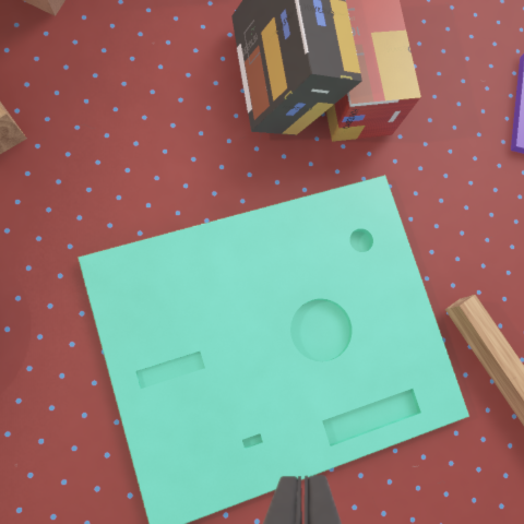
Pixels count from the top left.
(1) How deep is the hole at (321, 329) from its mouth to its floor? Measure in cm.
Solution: 0.7 cm
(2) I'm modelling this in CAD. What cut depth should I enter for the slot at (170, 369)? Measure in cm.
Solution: 0.3 cm
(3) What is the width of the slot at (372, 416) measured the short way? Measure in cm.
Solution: 1.6 cm
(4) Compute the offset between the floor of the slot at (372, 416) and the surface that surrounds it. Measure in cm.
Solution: 0.6 cm
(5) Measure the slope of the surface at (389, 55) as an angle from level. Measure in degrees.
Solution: 0°
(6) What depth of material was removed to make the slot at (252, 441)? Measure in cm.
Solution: 0.5 cm
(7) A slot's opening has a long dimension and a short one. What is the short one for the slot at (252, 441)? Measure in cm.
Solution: 0.5 cm
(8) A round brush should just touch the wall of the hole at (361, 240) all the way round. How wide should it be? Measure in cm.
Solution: 1.6 cm
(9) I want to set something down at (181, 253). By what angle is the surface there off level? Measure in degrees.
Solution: 0°
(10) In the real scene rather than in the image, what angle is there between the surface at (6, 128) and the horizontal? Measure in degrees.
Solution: 90°
